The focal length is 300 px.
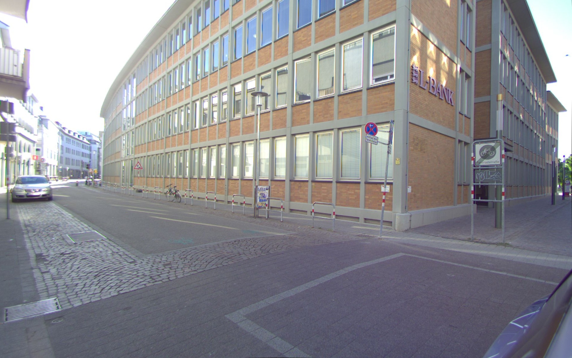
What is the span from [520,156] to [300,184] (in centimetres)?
2066

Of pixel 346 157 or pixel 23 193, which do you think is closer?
pixel 346 157

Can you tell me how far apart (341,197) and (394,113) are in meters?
3.45

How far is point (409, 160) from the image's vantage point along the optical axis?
967 cm

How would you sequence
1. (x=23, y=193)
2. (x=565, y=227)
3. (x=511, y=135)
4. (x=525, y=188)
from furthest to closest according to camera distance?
1. (x=525, y=188)
2. (x=511, y=135)
3. (x=23, y=193)
4. (x=565, y=227)

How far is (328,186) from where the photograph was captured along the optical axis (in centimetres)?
1167

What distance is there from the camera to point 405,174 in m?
9.52

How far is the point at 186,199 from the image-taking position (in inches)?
769

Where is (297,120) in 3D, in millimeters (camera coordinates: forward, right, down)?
(13015, 660, -2304)

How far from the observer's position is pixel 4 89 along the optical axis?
10.4 meters

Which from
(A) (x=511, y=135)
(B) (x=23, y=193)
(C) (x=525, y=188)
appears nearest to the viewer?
(B) (x=23, y=193)

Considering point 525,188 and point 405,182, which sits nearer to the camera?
point 405,182

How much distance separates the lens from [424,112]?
10.7 metres

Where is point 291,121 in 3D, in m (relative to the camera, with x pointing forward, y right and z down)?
(13.16, 0.43, -2.29)

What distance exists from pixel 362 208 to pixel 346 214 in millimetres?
724

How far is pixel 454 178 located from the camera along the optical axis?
42.6 ft

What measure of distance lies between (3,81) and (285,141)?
10228mm

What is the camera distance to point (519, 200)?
21629 millimetres

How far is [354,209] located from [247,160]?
7.16m

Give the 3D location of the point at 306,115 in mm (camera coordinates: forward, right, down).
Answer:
(12581, 1046, -2450)

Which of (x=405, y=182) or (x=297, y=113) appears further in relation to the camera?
(x=297, y=113)

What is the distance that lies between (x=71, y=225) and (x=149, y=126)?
21730mm

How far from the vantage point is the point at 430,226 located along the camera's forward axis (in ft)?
32.0
